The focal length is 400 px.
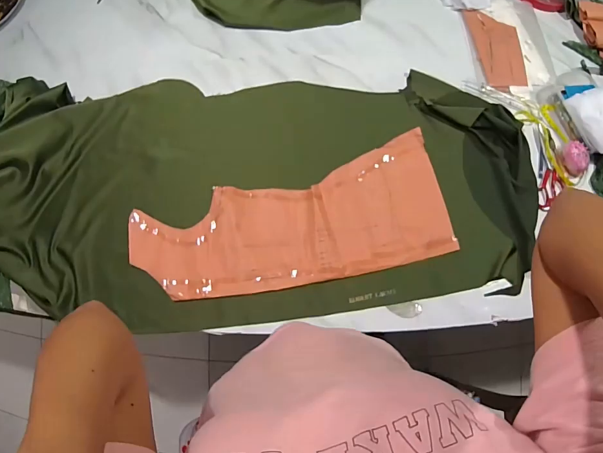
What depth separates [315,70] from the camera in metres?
0.811

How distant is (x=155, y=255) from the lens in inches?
27.74

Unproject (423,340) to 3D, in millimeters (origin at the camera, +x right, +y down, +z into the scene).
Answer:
(417, 400, 1293)

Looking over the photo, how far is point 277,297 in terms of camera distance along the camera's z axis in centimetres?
67.8

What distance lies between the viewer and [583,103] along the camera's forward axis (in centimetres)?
69.1

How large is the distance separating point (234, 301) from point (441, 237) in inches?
15.20

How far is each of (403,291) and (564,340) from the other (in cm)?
45.8

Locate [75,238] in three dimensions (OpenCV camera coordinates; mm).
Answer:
(-466, 31, 723)

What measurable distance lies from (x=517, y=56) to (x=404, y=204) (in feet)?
1.649

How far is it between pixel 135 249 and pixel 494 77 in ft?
2.793

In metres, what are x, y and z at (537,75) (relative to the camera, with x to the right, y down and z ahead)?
(0.578, -0.362, 0.793)

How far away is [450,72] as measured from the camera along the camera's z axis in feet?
2.605

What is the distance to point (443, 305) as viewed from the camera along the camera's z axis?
66.8cm

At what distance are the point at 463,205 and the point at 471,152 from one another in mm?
120

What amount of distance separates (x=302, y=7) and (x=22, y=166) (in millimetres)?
757

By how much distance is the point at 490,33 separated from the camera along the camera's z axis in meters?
0.808

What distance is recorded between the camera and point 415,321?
66.5 centimetres

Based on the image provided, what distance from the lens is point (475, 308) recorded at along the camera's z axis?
663mm
